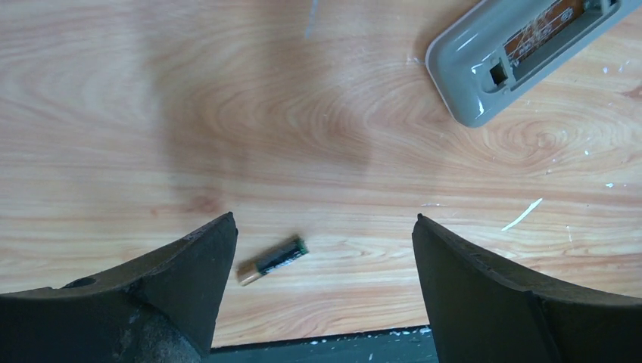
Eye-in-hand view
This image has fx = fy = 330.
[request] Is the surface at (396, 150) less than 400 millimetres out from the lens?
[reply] yep
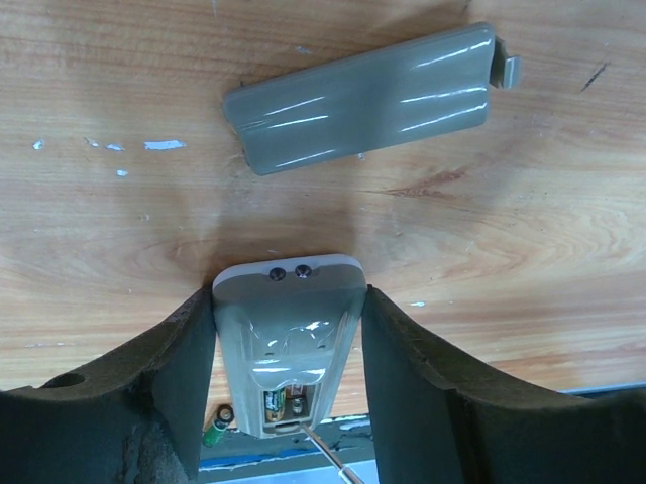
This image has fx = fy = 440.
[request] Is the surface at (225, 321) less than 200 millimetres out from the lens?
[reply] yep
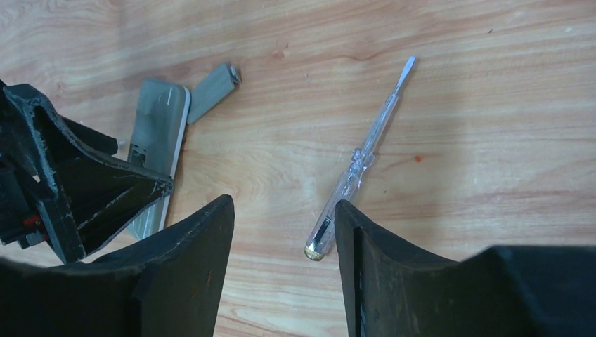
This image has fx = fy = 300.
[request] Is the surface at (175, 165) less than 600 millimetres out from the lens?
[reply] yep
